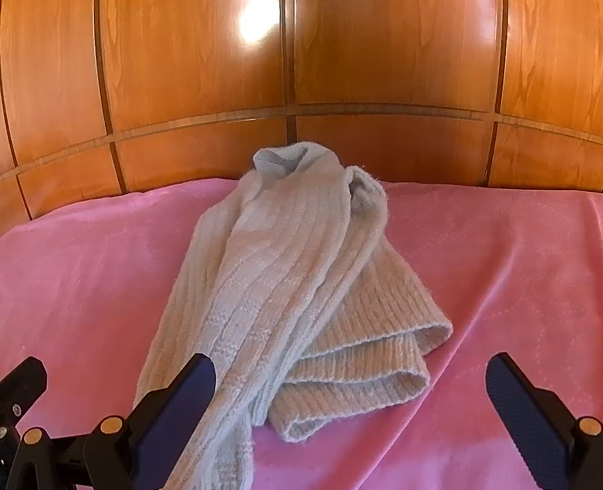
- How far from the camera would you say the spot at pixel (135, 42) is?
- That's 0.480 metres.
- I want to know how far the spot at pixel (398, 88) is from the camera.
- Around 0.499 metres.
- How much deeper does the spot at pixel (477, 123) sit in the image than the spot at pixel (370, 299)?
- Depth difference is 0.236 metres.
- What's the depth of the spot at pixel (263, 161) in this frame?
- About 0.578 metres.
